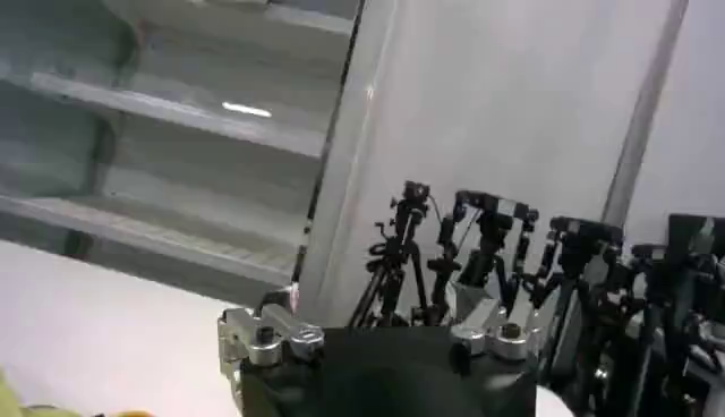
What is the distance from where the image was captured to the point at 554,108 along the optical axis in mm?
1512

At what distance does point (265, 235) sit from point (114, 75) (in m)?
0.818

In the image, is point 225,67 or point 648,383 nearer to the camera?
point 648,383

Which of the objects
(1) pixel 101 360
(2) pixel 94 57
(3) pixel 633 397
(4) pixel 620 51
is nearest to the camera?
(1) pixel 101 360

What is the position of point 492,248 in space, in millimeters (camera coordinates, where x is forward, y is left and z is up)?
(1150, -384, -101)

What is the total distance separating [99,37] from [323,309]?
1264 millimetres

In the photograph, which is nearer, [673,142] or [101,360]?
[101,360]

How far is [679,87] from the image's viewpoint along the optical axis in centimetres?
148.2

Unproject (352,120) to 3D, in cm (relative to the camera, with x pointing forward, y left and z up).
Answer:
(144.8, 5.5, 36.6)

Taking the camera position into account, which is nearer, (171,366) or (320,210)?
(171,366)

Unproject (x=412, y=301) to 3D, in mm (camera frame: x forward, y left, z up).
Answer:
(1415, -173, -324)

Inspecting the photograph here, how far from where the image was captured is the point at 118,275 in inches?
22.10

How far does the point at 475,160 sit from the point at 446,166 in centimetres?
11.8

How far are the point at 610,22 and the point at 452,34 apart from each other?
629 millimetres

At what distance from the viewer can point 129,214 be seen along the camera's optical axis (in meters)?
1.218

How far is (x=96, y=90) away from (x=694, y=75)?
2.111 metres

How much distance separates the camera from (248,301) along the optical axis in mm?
1387

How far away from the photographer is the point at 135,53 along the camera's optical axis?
55.71 inches

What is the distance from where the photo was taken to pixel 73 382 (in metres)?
0.317

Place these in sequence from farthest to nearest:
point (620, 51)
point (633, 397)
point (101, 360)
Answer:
point (620, 51), point (633, 397), point (101, 360)

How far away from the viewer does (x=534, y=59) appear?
1503 millimetres

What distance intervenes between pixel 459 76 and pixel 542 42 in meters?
0.356

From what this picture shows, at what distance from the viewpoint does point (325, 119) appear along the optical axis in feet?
4.598
